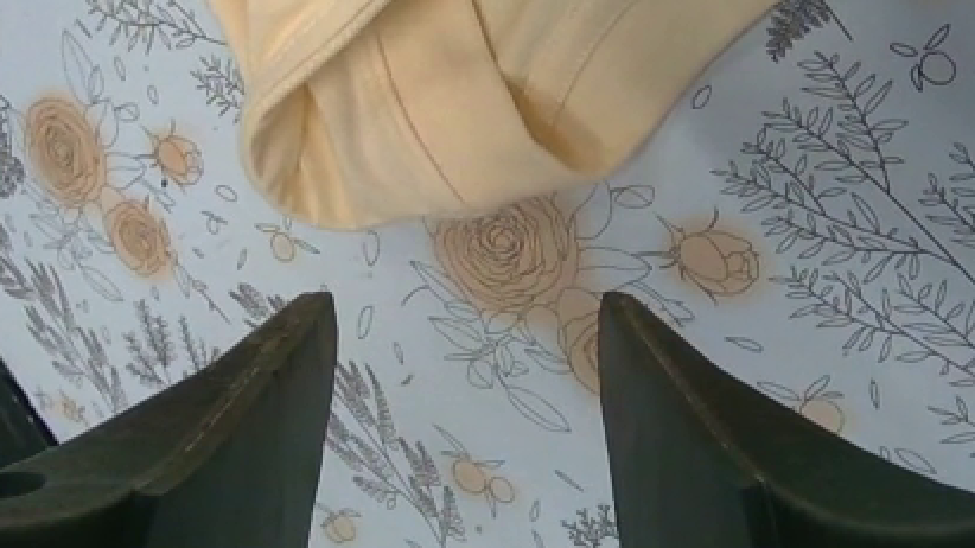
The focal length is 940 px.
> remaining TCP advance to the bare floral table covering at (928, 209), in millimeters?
43 mm along the approach axis.
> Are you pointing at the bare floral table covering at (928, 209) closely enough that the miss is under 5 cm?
no
